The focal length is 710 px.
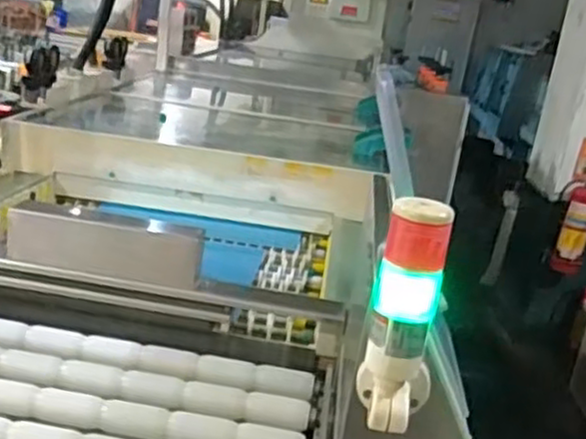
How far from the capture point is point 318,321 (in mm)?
1266

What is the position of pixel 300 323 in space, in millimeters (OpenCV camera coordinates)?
(14, 187, 1269)

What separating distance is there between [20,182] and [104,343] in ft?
2.56

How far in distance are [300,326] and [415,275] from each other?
0.70 metres

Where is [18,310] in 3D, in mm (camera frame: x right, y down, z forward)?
(-444, 148, 1140)

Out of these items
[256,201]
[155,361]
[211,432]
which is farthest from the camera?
[256,201]

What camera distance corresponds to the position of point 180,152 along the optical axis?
1753mm

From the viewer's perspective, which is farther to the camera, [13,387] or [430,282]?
[13,387]

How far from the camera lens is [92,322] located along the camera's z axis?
1133mm

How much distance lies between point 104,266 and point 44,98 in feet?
3.50

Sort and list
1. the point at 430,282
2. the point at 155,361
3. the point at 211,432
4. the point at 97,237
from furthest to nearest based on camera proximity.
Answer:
the point at 97,237
the point at 155,361
the point at 211,432
the point at 430,282

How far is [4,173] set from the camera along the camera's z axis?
68.34 inches

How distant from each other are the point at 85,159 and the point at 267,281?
25.17 inches

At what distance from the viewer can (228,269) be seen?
1503 mm

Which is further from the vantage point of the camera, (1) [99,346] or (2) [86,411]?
(1) [99,346]

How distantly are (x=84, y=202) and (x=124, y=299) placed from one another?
71.4cm

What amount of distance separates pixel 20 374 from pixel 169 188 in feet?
2.83

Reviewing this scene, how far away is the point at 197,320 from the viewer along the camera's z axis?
45.08 inches

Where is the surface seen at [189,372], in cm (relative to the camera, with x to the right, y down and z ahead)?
(-15.7, 23.2, 106.7)

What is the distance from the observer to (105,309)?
3.786 feet

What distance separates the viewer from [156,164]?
1.77 meters

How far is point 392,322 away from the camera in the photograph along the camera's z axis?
59.6 centimetres

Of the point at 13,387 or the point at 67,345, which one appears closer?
the point at 13,387
